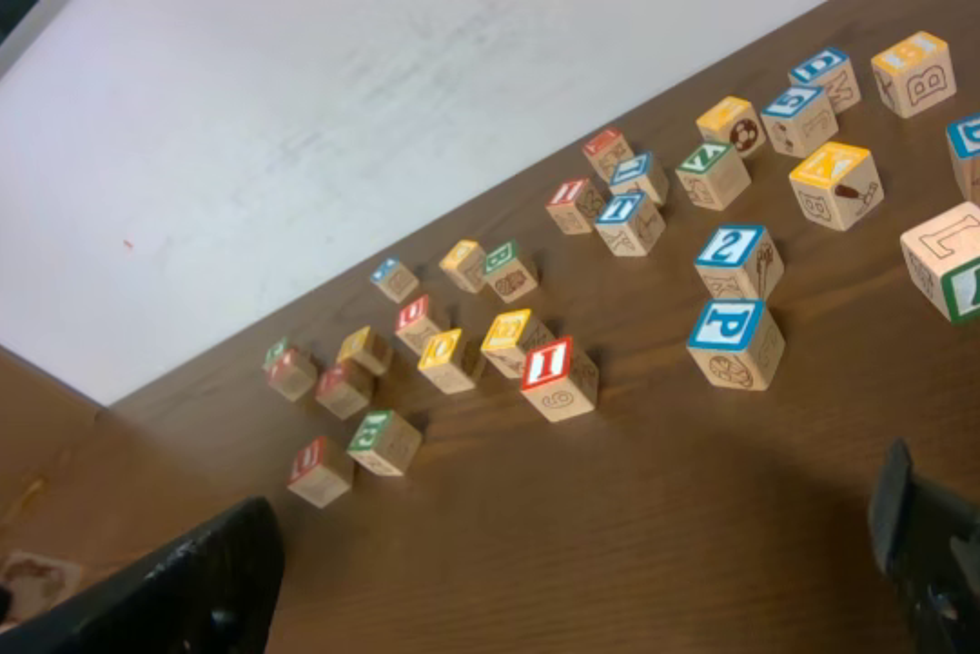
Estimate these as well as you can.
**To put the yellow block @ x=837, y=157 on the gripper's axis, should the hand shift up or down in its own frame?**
up

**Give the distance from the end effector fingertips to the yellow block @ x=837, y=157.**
0.276 m

